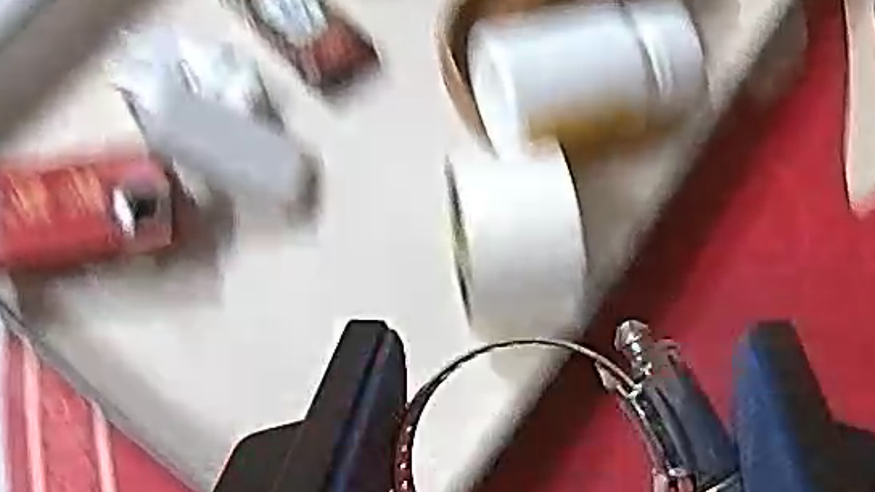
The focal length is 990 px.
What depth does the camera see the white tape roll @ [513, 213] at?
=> Its depth is about 0.252 m.
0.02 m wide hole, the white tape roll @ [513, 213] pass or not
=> no
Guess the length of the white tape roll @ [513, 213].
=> Somewhere around 0.049 m.
